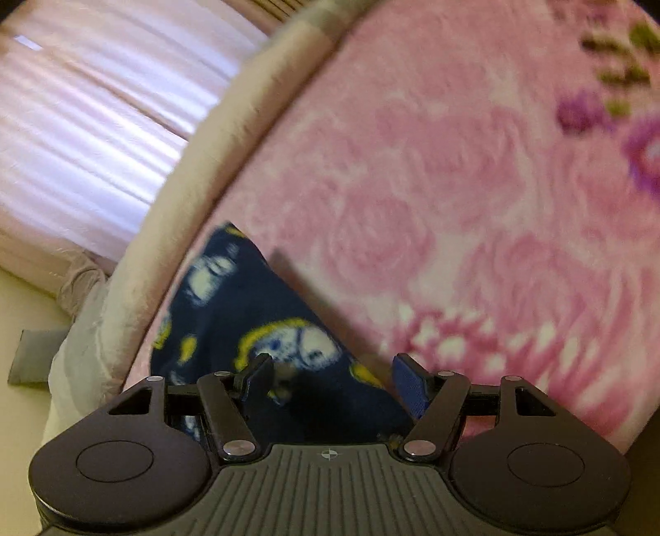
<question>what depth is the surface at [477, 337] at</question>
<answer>0.167m</answer>
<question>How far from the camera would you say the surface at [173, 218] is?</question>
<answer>0.663m</answer>
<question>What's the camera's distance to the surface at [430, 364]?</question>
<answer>0.183m</answer>
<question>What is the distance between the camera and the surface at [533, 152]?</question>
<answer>0.175m</answer>
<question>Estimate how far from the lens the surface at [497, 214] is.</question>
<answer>0.185m</answer>
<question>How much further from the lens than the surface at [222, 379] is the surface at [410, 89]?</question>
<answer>0.223m</answer>
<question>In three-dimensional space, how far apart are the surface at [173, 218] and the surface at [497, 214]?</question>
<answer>0.698m</answer>
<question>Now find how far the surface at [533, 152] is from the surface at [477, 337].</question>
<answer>0.145m</answer>
